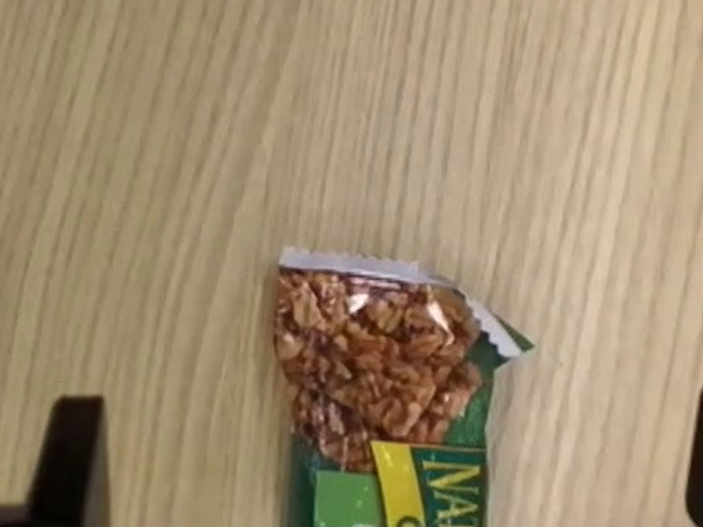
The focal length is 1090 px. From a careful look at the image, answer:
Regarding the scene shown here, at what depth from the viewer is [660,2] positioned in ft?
0.883

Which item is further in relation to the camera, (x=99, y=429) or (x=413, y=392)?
(x=413, y=392)

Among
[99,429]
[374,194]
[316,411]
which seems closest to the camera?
[99,429]

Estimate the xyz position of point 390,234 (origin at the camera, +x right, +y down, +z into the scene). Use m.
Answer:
(0.008, -0.007, 0.254)

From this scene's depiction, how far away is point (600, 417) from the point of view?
25.8 cm

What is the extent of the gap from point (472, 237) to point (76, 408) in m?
0.132

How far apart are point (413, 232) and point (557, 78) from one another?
0.050 meters

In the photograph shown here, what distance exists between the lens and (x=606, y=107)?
26.5 centimetres

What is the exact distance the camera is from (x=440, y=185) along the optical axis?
257 mm

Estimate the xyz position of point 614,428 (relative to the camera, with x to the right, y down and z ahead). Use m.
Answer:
(0.059, 0.038, 0.259)

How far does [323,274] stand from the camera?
23.7 cm

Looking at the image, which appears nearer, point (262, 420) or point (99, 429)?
point (99, 429)

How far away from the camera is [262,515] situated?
24.4cm

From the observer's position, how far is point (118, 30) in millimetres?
249

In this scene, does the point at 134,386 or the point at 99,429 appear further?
the point at 134,386

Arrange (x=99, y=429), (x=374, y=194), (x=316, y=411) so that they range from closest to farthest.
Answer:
(x=99, y=429)
(x=316, y=411)
(x=374, y=194)

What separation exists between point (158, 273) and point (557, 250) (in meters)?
0.092

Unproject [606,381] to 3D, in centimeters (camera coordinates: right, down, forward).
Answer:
(5.8, 2.7, 25.9)

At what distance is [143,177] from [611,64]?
0.367ft

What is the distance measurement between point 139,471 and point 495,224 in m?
0.099

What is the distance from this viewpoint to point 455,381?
23.1 centimetres

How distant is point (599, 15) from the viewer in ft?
0.875

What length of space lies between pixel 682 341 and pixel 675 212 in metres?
0.030
